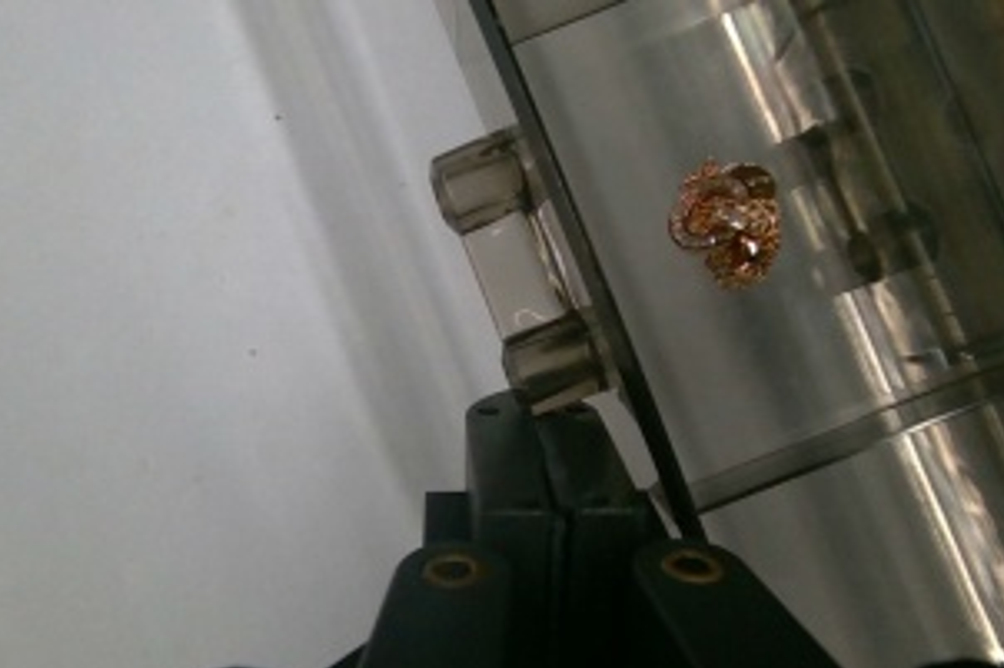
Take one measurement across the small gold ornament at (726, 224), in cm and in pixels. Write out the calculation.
Real span ≈ 1.5 cm
Endpoints: (669, 224), (779, 224)
Apparent span = 779 - 669 = 110 px
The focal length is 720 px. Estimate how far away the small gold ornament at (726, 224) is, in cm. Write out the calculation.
Distance = focal length · real span / apparent span = 720 · 1.5 / 110 = 9.8 cm
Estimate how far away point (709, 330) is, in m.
0.139
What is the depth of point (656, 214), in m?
0.140
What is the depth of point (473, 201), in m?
0.074
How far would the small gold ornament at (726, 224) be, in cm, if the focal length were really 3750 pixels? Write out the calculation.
Distance = focal length · real span / apparent span = 3750 · 1.5 / 110 = 51.1 cm
